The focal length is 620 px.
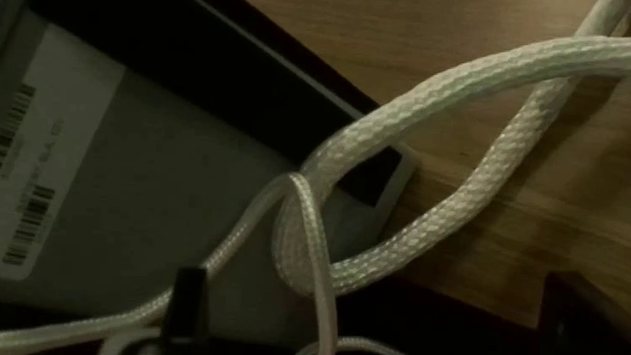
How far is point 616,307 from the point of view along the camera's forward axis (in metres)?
0.14

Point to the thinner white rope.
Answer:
[318,262]

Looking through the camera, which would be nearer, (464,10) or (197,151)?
(197,151)

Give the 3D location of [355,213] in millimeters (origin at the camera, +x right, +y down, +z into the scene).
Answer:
(18, 17, 284)

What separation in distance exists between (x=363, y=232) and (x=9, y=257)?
0.16m

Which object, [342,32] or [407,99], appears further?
[342,32]

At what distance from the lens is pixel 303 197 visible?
0.20 meters

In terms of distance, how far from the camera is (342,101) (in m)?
0.24

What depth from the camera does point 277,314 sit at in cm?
27.4

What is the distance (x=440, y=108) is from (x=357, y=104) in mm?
39

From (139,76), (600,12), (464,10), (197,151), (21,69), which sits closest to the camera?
(21,69)

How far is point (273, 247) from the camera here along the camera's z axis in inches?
9.70

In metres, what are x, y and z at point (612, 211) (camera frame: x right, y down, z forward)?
(0.115, 0.013, 0.254)

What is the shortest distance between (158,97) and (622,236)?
0.18 m

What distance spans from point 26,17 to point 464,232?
0.662 ft

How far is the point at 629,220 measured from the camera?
0.25m

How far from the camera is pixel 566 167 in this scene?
269 mm

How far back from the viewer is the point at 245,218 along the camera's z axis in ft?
0.76
